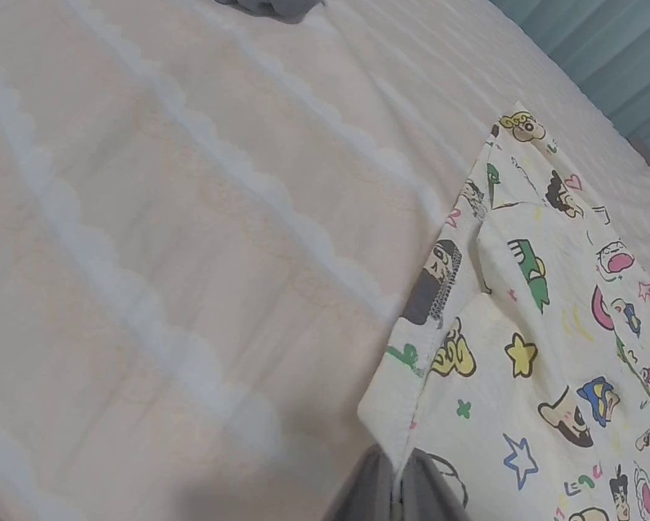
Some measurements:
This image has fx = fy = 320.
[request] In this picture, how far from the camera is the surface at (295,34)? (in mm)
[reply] Approximately 231 mm.
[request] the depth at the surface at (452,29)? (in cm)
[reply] Approximately 42.3 cm.
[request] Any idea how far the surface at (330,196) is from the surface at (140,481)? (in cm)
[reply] Approximately 14.7 cm.
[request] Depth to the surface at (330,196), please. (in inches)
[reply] Approximately 6.5 in.
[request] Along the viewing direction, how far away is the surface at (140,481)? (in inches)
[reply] Approximately 3.4 in.
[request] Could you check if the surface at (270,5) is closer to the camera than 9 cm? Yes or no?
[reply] No.
